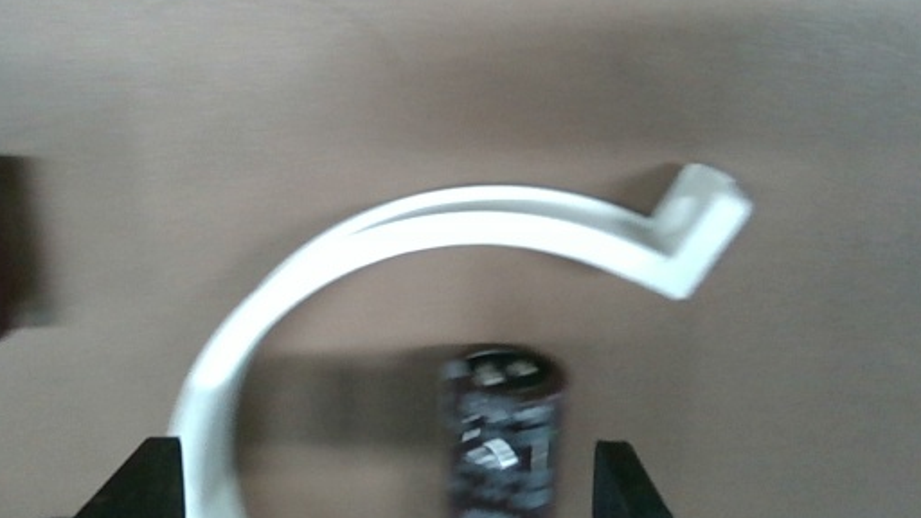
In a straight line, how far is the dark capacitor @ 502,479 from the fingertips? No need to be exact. About 1 inch.
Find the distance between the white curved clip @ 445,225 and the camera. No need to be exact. About 6 inches.
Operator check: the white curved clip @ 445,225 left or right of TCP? Right.
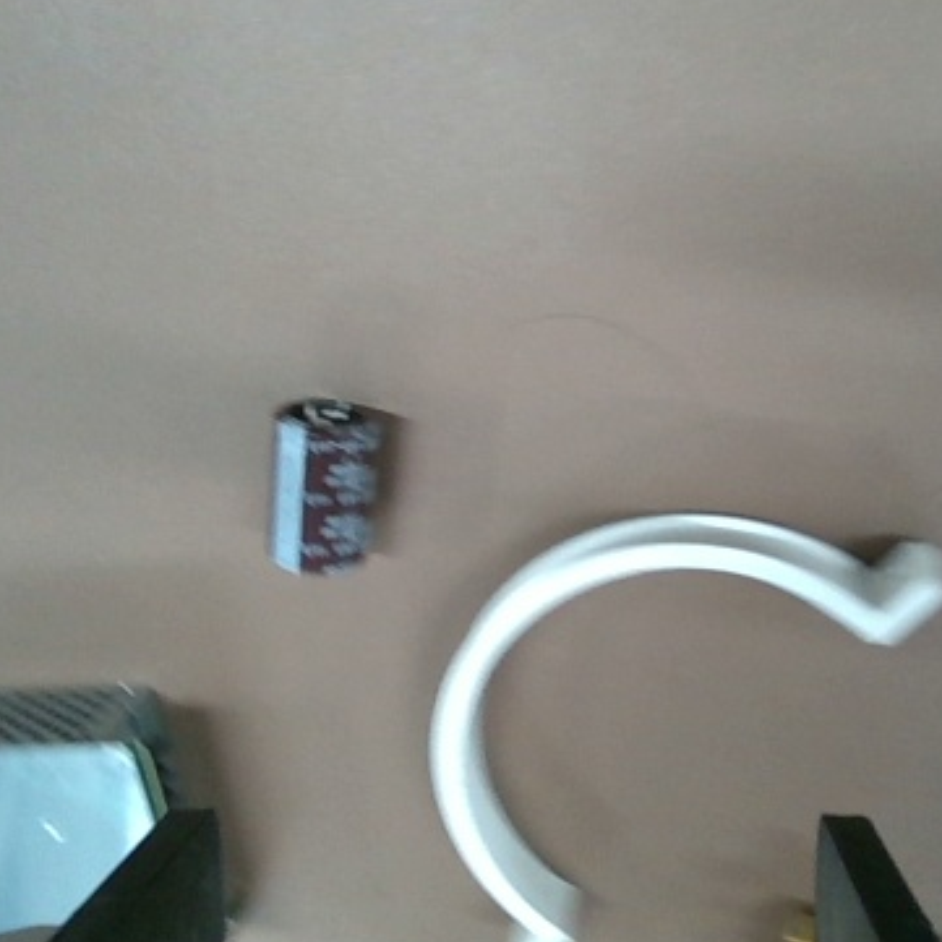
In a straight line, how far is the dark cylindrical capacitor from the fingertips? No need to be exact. About 6 inches.
